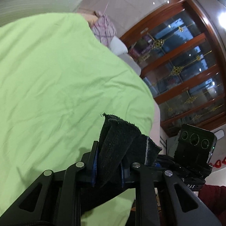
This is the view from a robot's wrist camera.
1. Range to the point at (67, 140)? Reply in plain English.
The depth is 21.9 cm.
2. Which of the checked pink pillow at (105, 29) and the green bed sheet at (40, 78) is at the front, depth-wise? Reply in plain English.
That's the green bed sheet.
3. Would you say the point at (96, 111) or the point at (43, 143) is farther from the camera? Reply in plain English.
It's the point at (96, 111).
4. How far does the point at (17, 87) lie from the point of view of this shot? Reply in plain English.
The depth is 15.9 cm.
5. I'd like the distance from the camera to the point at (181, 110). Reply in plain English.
210.7 cm from the camera.
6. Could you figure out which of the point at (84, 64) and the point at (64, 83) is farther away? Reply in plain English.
The farther one is the point at (84, 64).
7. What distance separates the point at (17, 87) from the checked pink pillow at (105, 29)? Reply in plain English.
Best guess: 114.9 cm.
